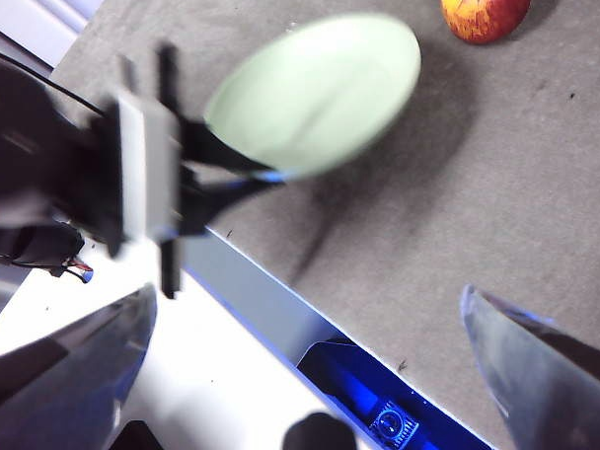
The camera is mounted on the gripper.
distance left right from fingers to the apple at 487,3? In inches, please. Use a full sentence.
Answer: I need to move sideways to line up with the apple at 487,3, and the move is 5.4 in right.
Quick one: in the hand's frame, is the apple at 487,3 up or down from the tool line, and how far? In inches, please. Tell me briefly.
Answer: Shift 3.9 in up.
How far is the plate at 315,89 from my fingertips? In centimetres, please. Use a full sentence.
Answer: The gap from the gripper tips to the plate at 315,89 is around 34.5 cm.
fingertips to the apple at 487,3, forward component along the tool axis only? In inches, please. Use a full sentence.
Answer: The approach-axis offset between the TCP and the apple at 487,3 is 10.7 in.
